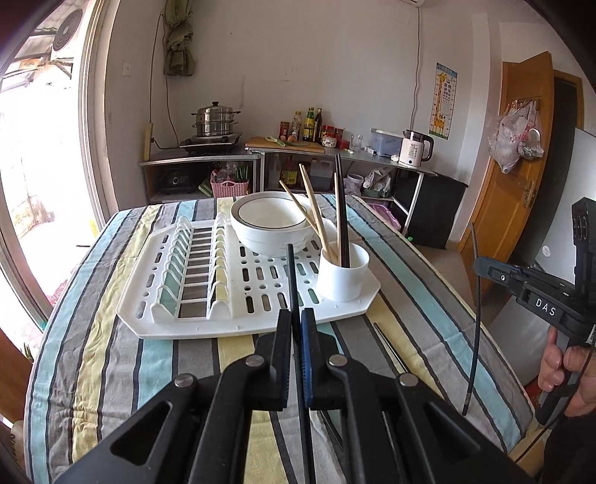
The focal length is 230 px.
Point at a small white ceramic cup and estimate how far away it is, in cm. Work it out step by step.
Pixel: (340, 285)
Edges: (318, 266), (365, 277)
Apparent span = √((365 − 318)² + (277 − 266)²) = 48 px
True span ≈ 6.4 cm
Distance = focal length × true span ÷ apparent span = 230 × 6.4 ÷ 48 = 30.7 cm
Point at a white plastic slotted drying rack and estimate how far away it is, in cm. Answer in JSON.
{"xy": [195, 283], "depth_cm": 32.4}
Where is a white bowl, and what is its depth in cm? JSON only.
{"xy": [274, 220], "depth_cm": 40.9}
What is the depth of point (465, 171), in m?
1.53
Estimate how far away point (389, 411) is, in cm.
6.0
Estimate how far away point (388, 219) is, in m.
1.46
